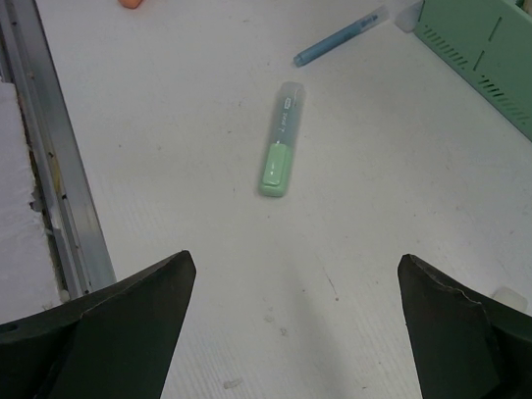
The physical width of the green highlighter seen at (286, 123) comes out to 0.9 inches.
The 3D distance between the green highlighter seen at (286, 123) and the blue pen seen at (380, 15) comes to 6.9 inches.
